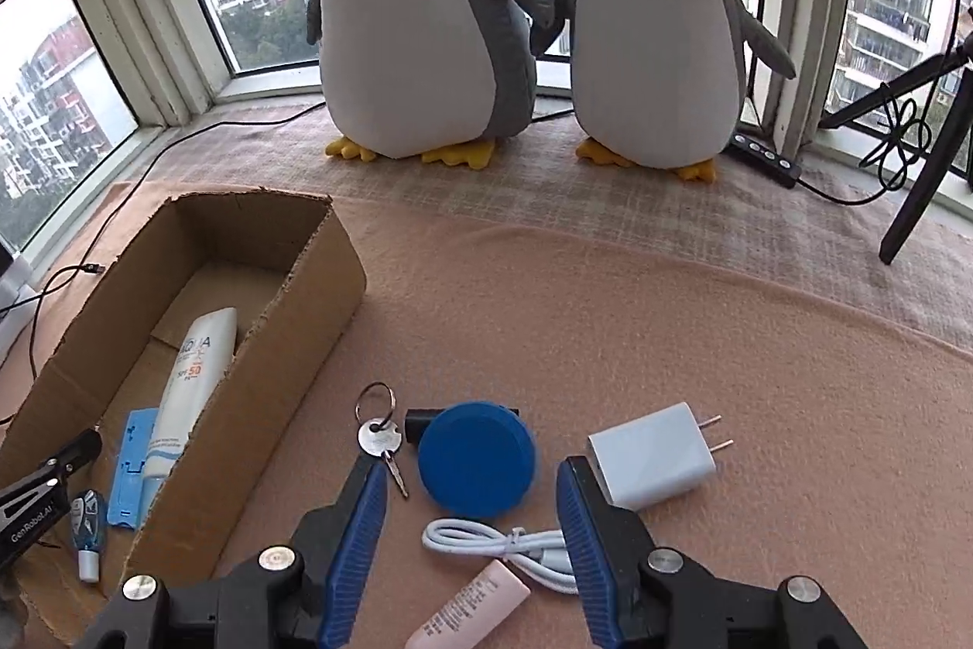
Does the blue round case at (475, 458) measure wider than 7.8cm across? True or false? False.
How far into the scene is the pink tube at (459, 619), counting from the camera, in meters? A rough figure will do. About 0.16m.
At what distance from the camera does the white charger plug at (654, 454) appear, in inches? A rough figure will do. About 7in.
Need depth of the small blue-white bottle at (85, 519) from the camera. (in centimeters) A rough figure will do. About 20cm.
